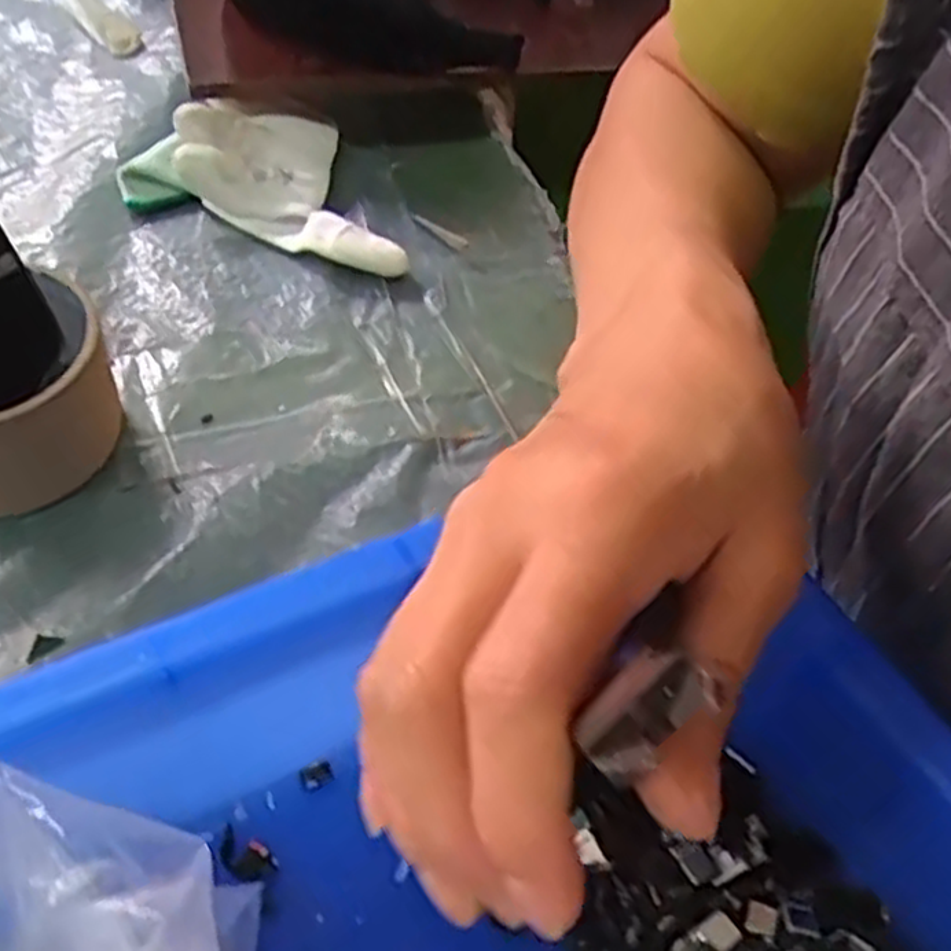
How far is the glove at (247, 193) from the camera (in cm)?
43.1
